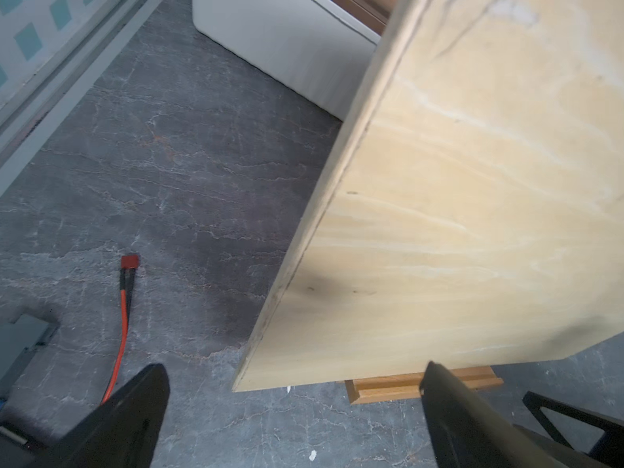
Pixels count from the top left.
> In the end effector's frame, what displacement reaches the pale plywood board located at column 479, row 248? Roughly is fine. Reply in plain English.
0.08 meters right, 0.03 meters up and 0.04 meters forward to reach the pale plywood board located at column 479, row 248.
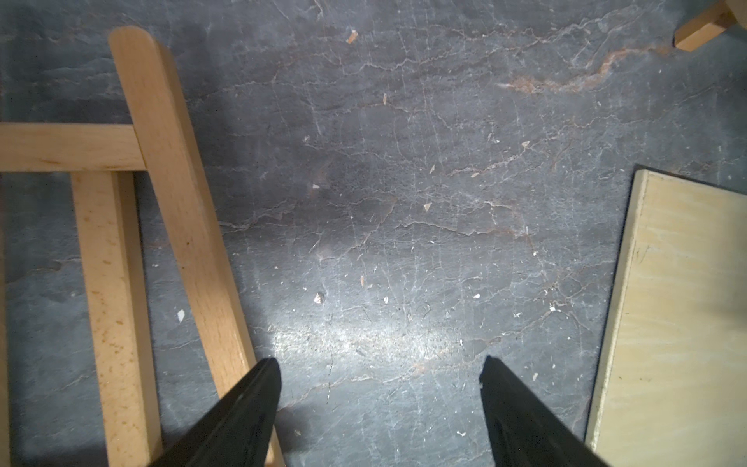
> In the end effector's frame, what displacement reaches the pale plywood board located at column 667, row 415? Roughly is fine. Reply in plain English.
0.27 meters right, 0.17 meters down and 0.08 meters forward to reach the pale plywood board located at column 667, row 415.
